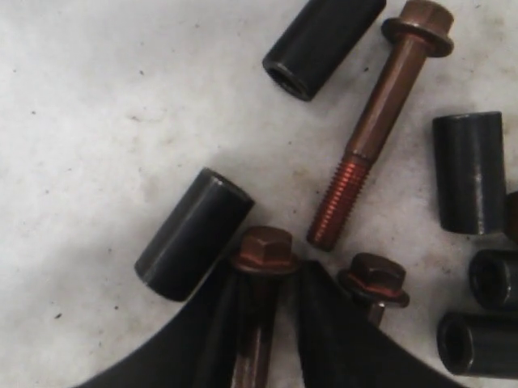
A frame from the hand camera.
How far away does the sleeve sit from the point where this was shot? Tell me briefly. Maybe 10.0 cm.
Length of the sleeve (longest side)? Tell me briefly. 3.3 cm or so.
Tell me the distance between the long bolt at [380, 129] and the sleeve at [194, 234]. Tell me briefly. Just about 5.7 cm.
To pick up the sleeve, how wide is it across? Tell me briefly. Close to 1.6 cm.
